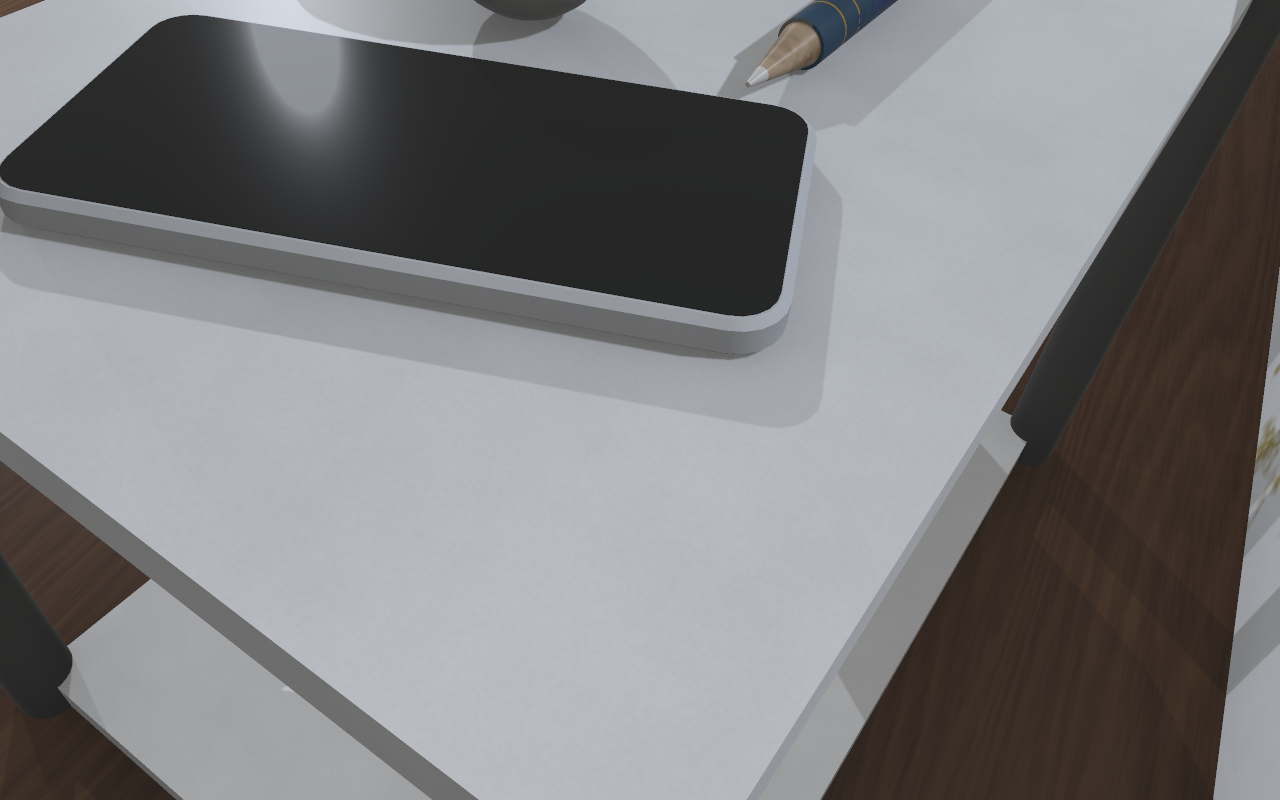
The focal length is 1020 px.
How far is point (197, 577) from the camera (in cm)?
13.5
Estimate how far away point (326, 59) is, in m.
0.211
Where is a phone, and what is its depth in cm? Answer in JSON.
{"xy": [433, 179], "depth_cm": 18.5}
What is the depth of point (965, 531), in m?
0.391
